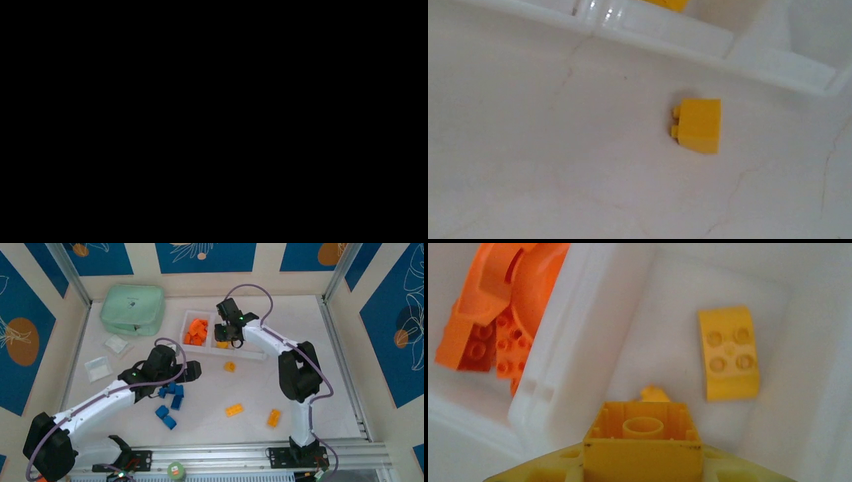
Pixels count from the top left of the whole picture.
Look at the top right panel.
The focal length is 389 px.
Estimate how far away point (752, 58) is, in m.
0.294
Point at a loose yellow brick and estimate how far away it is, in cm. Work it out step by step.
Position in the image: (697, 124)
Opposite edges: (694, 149), (697, 97)
Size in the image = √((697 - 694)² + (149 - 97)²) = 52 px
Real size ≈ 3.9 cm
Depth = focal length · real size / size in the image = 389 · 3.9 / 52 = 29.2 cm
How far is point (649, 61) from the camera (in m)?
0.298
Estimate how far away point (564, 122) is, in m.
0.255
